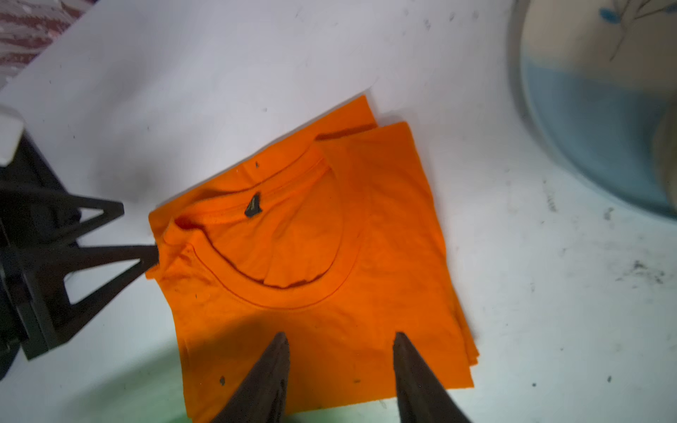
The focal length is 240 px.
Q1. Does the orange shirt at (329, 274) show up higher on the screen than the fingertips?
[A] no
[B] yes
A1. B

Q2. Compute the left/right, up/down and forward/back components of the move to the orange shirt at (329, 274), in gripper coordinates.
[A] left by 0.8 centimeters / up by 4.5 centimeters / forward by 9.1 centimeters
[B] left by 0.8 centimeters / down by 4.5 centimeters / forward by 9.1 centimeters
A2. B

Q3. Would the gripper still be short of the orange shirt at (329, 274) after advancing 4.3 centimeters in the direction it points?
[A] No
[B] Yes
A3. B

